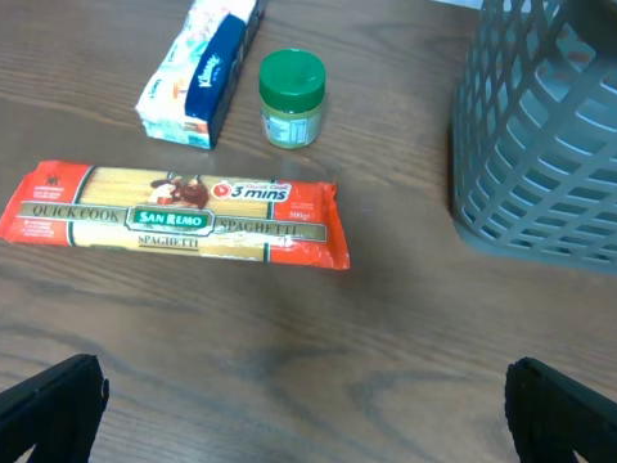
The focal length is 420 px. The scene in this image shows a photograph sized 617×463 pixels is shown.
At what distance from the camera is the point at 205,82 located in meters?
0.43

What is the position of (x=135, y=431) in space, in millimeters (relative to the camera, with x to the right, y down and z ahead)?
(-136, 157, 324)

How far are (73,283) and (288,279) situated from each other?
196 mm

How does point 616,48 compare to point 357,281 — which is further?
point 357,281

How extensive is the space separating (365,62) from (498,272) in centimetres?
31.1

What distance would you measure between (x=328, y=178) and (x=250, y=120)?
11.8 cm

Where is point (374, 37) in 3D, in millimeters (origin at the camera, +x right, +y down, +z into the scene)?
(90, -263, 565)

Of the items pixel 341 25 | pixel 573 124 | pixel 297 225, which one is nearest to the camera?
pixel 573 124

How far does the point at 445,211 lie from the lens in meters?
0.44

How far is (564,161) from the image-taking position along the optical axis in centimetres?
26.8

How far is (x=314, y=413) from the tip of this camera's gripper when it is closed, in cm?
27.0

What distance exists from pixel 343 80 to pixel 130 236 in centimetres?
31.8

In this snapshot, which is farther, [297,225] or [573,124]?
[297,225]

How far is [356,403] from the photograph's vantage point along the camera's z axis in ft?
1.13

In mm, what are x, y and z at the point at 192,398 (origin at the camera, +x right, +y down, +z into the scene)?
(-95, 136, 338)

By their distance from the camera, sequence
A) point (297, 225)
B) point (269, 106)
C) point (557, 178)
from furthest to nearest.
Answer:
point (269, 106) → point (297, 225) → point (557, 178)

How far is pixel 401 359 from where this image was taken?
365 mm

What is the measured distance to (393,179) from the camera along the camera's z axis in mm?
455

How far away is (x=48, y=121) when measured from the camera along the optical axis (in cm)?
46.2

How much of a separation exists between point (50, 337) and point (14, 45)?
0.39 m

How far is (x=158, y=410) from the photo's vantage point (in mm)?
332

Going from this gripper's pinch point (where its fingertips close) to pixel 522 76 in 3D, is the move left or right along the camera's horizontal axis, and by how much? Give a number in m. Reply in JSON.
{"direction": "right", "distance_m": 0.138}

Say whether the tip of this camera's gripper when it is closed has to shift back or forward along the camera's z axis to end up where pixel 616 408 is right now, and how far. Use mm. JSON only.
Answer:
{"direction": "back", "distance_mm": 27}

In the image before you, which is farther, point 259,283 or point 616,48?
point 259,283

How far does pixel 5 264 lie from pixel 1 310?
0.148 ft

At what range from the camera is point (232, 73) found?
1.543ft

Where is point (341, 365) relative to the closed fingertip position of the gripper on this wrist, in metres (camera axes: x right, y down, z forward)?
(0.030, 0.082, 0.263)
